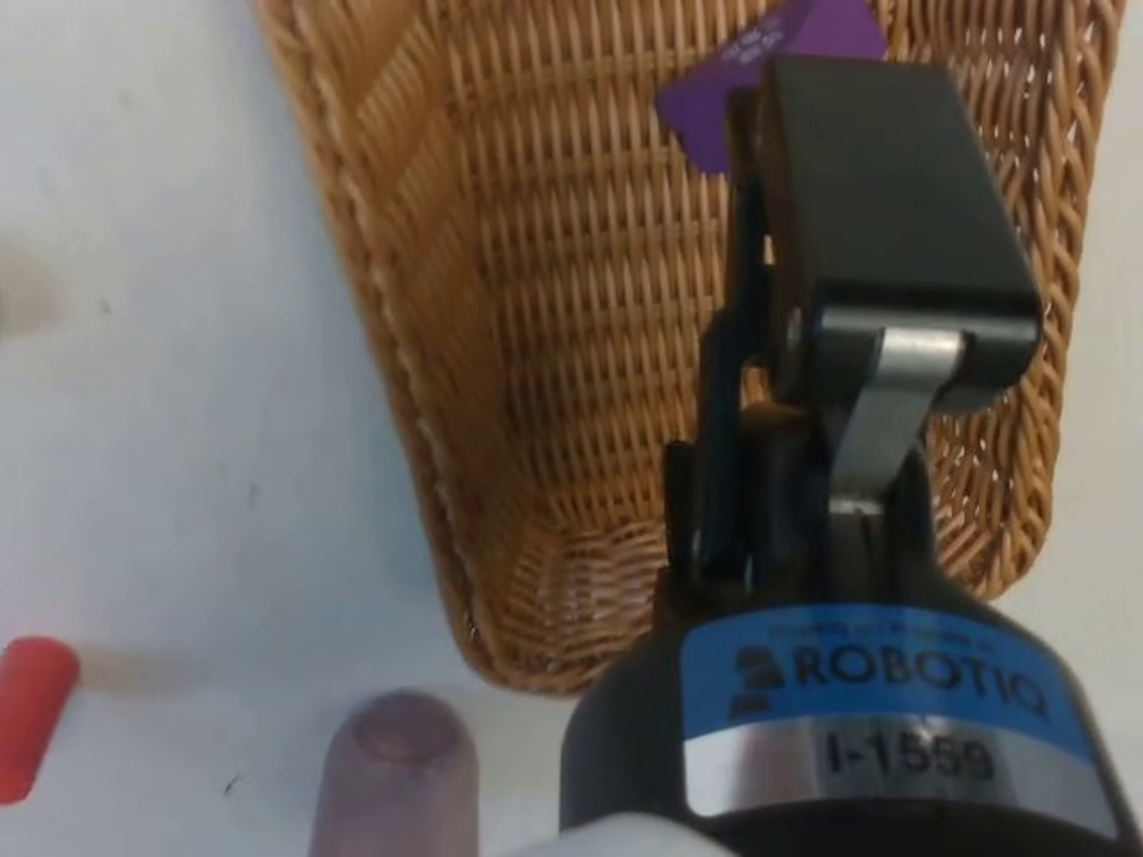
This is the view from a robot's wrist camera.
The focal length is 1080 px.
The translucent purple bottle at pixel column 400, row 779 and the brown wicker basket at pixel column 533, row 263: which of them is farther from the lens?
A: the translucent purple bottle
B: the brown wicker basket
A
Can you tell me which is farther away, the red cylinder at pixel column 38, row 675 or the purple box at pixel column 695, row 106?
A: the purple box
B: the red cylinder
B
